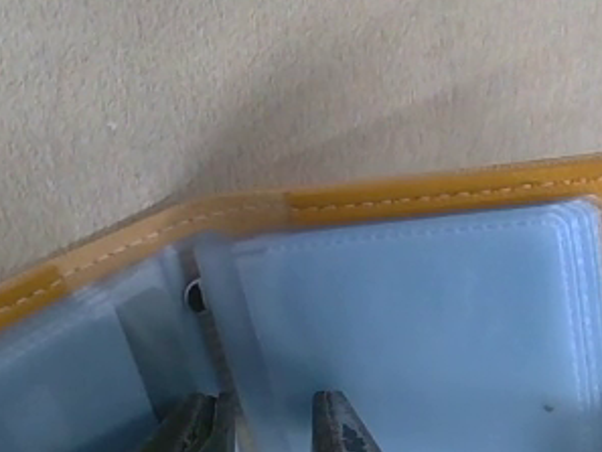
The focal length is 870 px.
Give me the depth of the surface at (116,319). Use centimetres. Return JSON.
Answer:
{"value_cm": 13.7}
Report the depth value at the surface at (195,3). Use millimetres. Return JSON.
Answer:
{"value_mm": 142}
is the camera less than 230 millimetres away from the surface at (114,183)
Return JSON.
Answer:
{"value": true}
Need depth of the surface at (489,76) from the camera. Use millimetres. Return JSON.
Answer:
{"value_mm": 184}
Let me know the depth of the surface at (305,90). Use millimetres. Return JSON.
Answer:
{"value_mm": 158}
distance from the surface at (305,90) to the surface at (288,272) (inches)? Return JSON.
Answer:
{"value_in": 1.4}
